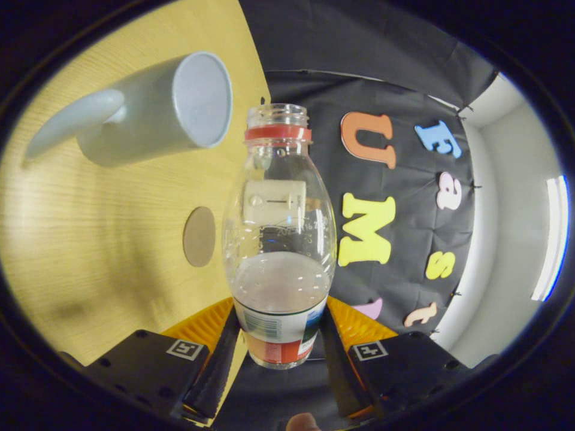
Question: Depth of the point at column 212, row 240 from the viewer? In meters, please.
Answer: 0.372 meters

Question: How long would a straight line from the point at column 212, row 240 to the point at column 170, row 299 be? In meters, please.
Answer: 0.170 meters

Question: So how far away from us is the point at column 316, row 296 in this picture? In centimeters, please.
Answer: 9.5 centimeters

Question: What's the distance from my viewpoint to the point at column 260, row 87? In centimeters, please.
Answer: 63.0 centimeters

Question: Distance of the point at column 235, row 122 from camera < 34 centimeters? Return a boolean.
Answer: false

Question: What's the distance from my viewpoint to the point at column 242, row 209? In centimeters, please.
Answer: 8.9 centimeters

